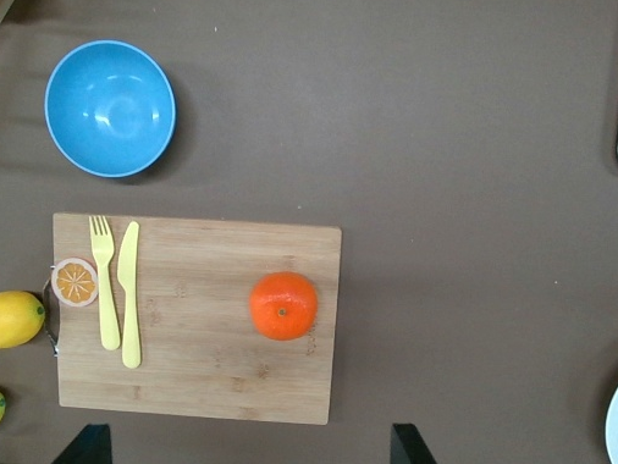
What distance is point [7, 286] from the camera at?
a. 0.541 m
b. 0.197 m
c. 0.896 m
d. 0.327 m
a.
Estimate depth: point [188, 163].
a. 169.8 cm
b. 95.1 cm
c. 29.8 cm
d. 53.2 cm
d.
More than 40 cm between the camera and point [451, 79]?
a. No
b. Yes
b.
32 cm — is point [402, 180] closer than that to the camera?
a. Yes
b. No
b.
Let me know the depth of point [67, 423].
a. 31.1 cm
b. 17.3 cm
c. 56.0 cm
c.
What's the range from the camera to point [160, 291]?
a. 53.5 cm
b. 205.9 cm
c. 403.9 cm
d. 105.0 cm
a.
